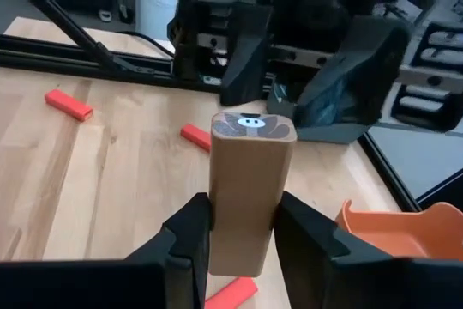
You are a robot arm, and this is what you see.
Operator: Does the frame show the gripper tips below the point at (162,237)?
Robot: no
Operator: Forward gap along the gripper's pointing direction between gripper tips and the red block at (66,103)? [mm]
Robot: around 339 millimetres
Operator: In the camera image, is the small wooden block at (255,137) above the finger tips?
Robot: yes
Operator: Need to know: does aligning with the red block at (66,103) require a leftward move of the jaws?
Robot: yes
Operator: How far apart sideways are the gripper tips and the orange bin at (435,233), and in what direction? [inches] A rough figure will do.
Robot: right 12 inches
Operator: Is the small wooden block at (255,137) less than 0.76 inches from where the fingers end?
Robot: no
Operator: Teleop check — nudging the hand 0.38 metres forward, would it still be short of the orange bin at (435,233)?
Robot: no
